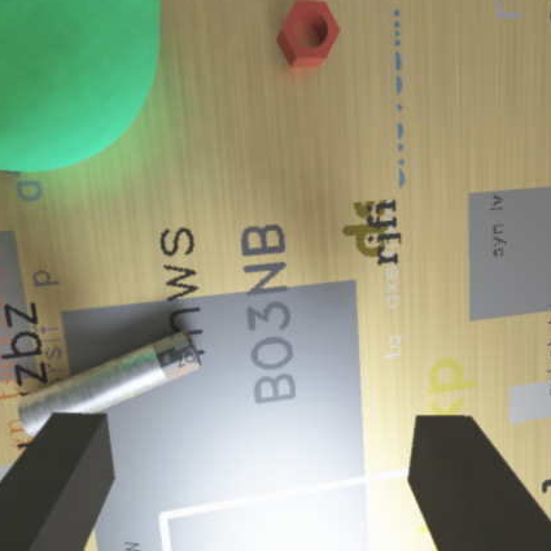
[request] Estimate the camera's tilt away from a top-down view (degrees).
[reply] about 14°
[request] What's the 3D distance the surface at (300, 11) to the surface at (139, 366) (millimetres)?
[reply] about 94 millimeters
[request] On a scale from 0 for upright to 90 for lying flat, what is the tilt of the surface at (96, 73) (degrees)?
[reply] about 4°
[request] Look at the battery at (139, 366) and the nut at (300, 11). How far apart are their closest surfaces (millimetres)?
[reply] about 72 millimeters
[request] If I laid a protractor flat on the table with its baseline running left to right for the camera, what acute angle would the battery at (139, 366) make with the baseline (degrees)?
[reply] about 21°
